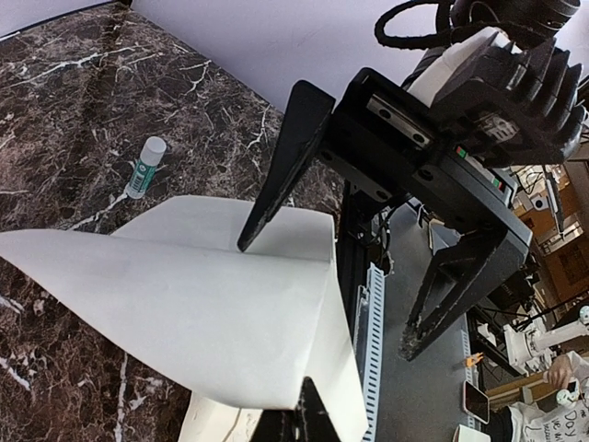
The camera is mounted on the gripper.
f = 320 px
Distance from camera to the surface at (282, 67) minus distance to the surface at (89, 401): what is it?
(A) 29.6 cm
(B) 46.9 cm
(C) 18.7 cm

B

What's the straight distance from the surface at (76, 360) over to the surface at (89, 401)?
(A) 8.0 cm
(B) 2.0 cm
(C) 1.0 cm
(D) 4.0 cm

D

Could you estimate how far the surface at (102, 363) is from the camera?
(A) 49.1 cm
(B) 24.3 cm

B

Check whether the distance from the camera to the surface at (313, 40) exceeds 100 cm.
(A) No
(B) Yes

A

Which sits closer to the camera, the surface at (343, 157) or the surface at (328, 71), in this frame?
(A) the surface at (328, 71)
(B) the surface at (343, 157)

B

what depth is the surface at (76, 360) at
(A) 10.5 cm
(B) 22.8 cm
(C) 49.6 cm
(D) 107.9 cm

B

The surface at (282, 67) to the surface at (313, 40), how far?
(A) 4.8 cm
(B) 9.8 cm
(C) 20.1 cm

B

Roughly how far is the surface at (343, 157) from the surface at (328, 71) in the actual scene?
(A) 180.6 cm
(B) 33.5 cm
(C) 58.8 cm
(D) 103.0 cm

C

